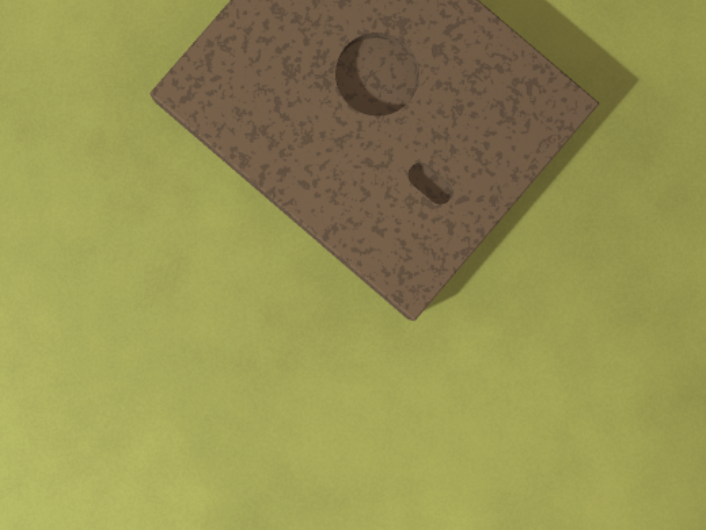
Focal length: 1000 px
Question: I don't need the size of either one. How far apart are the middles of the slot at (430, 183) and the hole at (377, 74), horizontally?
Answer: about 34 mm

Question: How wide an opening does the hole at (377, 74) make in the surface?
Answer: about 24 mm

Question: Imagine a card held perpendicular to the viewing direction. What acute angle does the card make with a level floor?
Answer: about 5°

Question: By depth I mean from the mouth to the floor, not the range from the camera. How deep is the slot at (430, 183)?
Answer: about 4 mm

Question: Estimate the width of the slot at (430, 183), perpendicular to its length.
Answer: about 7 mm

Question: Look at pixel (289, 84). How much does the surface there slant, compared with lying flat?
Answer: about 0°

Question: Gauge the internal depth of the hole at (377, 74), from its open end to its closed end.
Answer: about 7 mm

